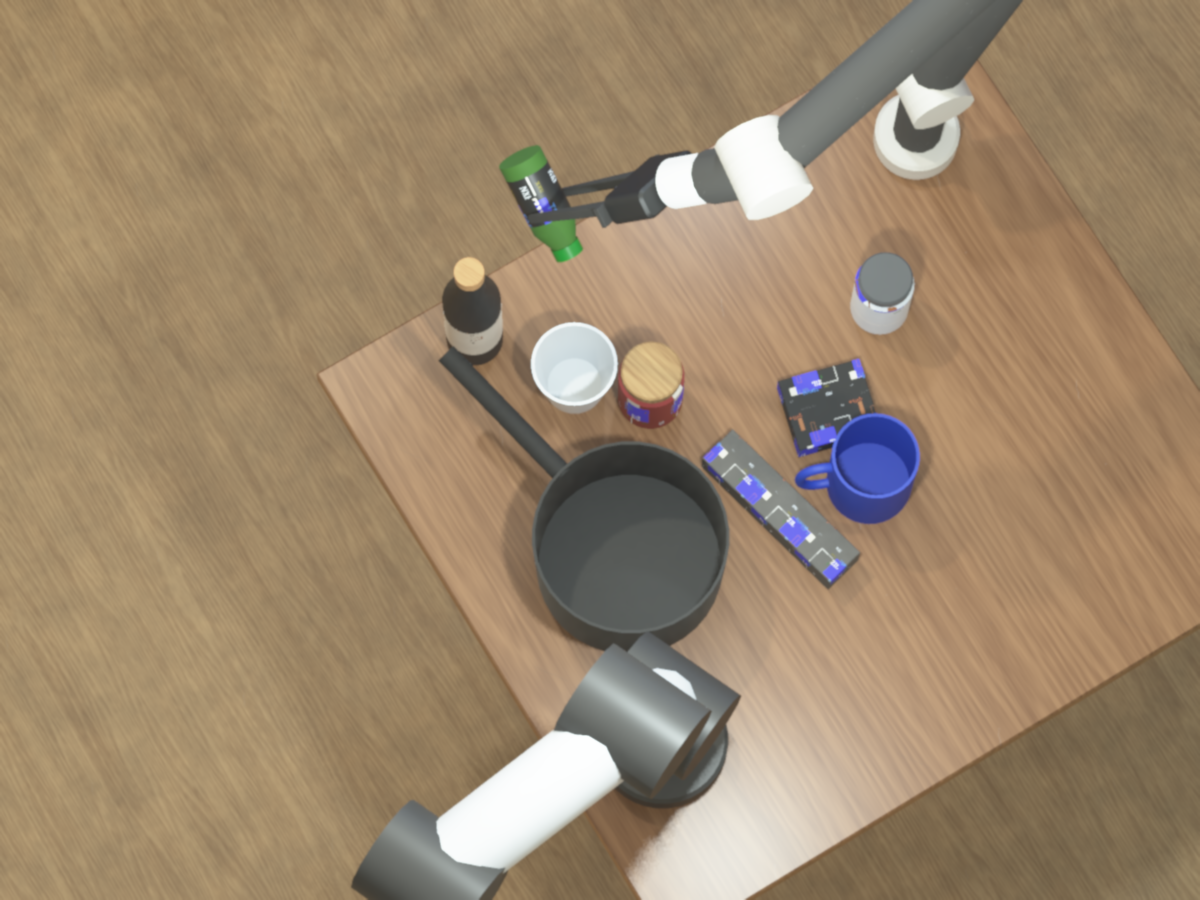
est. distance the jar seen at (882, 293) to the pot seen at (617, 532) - 0.37 m.
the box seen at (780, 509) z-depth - 4.40 m.
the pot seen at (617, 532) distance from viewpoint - 4.43 m.
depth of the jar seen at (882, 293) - 4.39 m.
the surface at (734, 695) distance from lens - 4.16 m.
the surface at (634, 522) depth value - 4.43 m.
